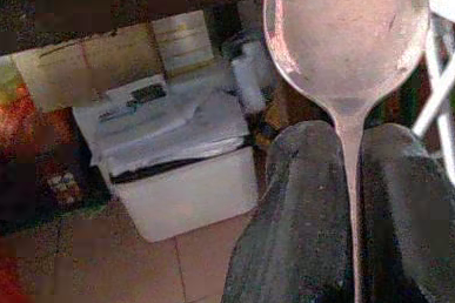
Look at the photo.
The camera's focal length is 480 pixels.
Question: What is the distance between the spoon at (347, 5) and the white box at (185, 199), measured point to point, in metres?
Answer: 1.007 m

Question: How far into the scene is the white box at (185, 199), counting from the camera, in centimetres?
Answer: 106.5 cm

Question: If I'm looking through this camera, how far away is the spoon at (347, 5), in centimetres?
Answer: 11.6 cm

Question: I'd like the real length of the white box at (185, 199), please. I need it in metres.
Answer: 0.285 m

